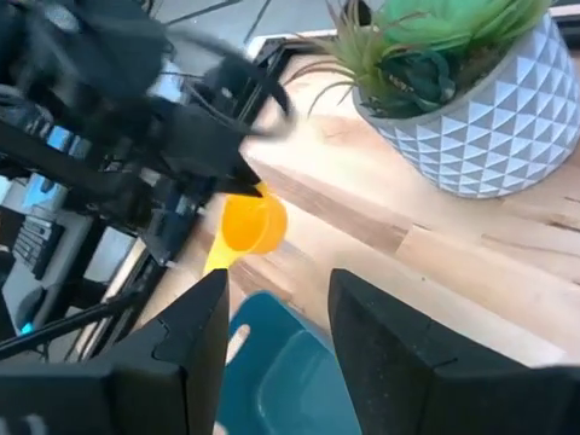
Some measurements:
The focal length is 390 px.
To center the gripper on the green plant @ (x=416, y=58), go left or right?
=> Right
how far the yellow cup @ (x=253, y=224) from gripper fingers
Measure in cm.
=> 32 centimeters
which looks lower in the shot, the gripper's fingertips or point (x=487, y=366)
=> Point (x=487, y=366)
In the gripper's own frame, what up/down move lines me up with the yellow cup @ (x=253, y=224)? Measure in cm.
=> Down: 10 centimeters
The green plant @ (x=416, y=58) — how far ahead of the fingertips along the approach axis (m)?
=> 0.17 meters
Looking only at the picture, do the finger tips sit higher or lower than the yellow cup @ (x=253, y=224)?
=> Lower
